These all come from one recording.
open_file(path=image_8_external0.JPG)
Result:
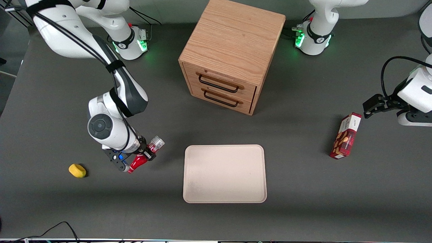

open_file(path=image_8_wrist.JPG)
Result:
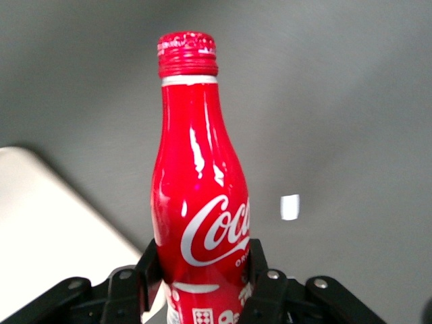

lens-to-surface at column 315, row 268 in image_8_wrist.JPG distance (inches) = 12.5
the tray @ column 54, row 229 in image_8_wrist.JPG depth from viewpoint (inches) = 12.6
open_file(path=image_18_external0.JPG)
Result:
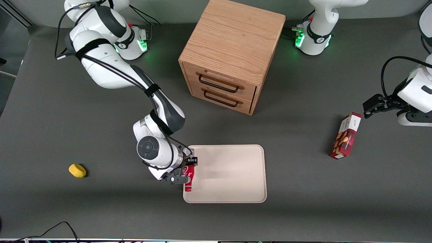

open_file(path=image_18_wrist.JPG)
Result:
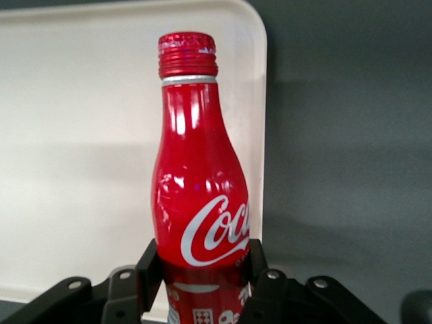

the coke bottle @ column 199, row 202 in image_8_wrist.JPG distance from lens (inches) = 4.3
